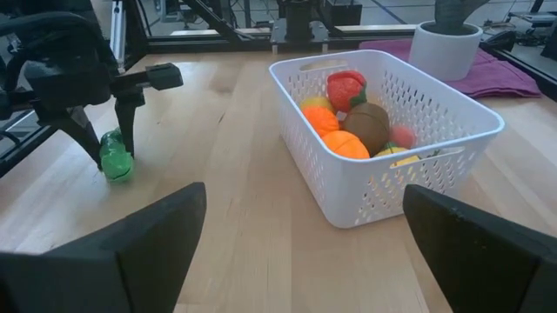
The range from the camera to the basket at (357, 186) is 20.7 centimetres.
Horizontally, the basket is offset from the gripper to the right.
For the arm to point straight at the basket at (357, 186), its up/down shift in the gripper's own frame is 3.9 centimetres down.
